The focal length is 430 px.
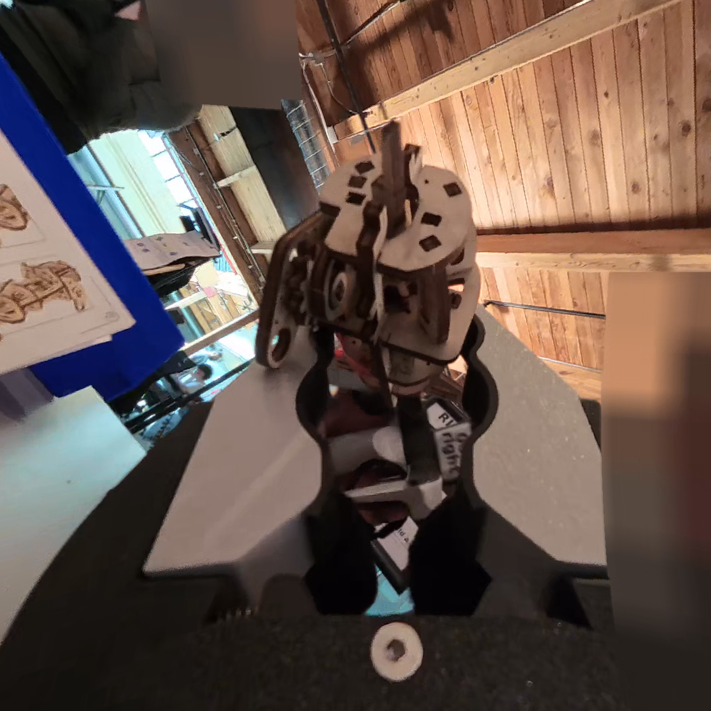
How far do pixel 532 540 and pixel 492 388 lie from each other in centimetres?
3.8

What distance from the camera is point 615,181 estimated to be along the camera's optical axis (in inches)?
100.14

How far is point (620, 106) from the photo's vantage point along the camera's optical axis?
2.31 m

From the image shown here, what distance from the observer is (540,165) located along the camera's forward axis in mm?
2910

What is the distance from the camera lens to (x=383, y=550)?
694mm

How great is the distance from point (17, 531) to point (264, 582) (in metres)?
0.16

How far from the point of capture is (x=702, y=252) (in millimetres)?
2029

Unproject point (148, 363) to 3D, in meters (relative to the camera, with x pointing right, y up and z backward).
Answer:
(-0.170, -0.007, -0.385)

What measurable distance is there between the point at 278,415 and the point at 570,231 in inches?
135.05

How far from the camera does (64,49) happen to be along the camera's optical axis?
4.317ft

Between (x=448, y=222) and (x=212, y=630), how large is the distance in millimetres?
84

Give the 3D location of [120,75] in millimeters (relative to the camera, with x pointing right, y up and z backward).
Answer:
(-691, 838, -1377)

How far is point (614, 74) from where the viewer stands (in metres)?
2.26

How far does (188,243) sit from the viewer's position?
8.547 ft

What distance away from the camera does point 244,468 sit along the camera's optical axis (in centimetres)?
8.0

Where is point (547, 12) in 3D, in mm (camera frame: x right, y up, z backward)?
(1134, 1995, -2376)
